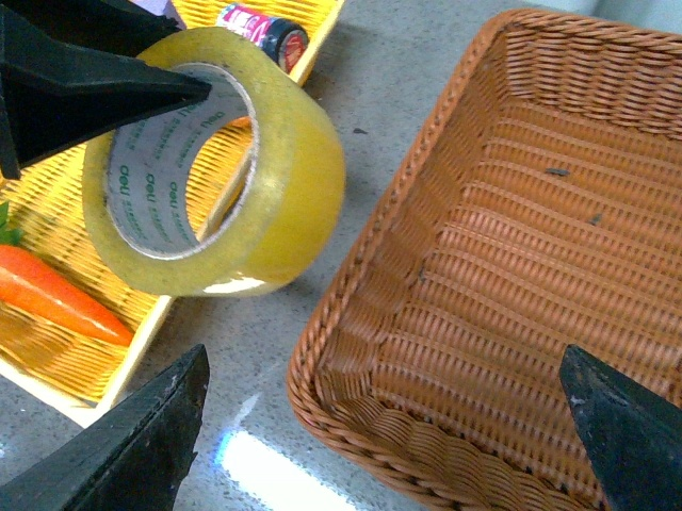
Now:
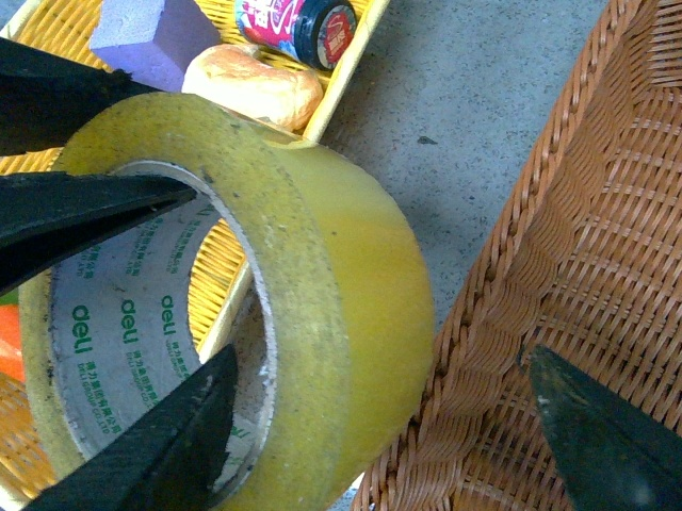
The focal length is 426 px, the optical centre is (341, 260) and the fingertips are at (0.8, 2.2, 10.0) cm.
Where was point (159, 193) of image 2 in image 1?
[190, 84]
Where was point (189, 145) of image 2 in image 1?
[215, 51]
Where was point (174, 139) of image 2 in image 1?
[206, 49]
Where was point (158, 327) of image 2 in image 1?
[167, 199]
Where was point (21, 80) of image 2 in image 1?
[125, 14]
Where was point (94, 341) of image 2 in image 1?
[130, 190]
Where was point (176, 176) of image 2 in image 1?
[204, 71]
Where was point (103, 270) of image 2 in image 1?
[140, 148]
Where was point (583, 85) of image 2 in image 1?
[457, 85]
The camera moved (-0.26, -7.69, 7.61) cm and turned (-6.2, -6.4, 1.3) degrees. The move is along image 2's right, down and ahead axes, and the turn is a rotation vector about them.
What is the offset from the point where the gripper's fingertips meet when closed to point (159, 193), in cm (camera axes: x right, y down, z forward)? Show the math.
Same point in image 1: (190, 84)
Lens distortion: small
Without the rotation = (190, 84) rotated by (6.2, 6.4, -1.3) degrees = (231, 38)
Disparity in y = 38 − 193 = -155 px
Pixels from centre = 38 − 260 = -222 px
Depth = (focal length × move down − pixels from centre × move ahead) ÷ disparity = (426 × (-7.69) − (-222) × 7.61) ÷ (-155) = (-3275.94 − (-1689.42)) ÷ (-155) = -1586.52 ÷ (-155) = 10.2 cm
Right of the camera = (x − centre x) × depth ÷ focal length = (159 − 341) × 10.2 ÷ 426 = -4.4 cm
Down from the camera = (y − centre y) × depth ÷ focal length = (193 − 260) × 10.2 ÷ 426 = -1.6 cm
From the fingertips = (right, down, depth) − fingertips = (-4.4, -1.6, 10.2) − (0.8, 2.2, 10.0) = (-5.2, -3.8, 0.2) cm
Between the fingers? no
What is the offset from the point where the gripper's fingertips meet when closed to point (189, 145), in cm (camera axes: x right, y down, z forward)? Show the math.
Same point in image 1: (215, 51)
Lens distortion: small
Without the rotation = (215, 51) rotated by (6.2, 6.4, -1.3) degrees = (254, 0)
Disparity in y = 0 − 145 = -145 px
Pixels from centre = 0 − 260 = -260 px
Depth = (focal length × move down − pixels from centre × move ahead) ÷ disparity = (426 × (-7.69) − (-260) × 7.61) ÷ (-145) = (-3275.94 − (-1978.6)) ÷ (-145) = -1297.34 ÷ (-145) = 8.9 cm
Right of the camera = (x − centre x) × depth ÷ focal length = (189 − 341) × 8.9 ÷ 426 = -3.2 cm
Down from the camera = (y − centre y) × depth ÷ focal length = (145 − 260) × 8.9 ÷ 426 = -2.4 cm
From the fingertips = (right, down, depth) − fingertips = (-3.2, -2.4, 8.9) − (0.8, 2.2, 10.0) = (-4.0, -4.6, -1.1) cm
Between the fingers? no
